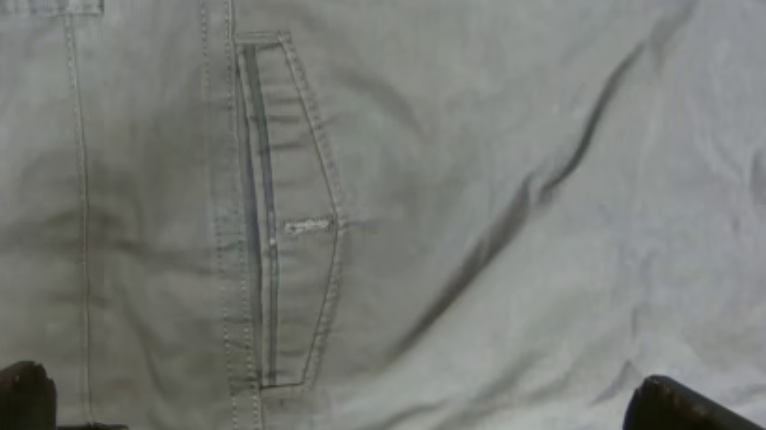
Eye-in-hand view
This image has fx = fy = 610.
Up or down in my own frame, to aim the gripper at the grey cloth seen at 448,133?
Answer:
down
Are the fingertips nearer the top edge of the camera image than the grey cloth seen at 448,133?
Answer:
no
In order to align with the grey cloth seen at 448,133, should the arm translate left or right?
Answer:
right
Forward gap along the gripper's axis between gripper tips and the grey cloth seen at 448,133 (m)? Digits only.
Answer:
0.167
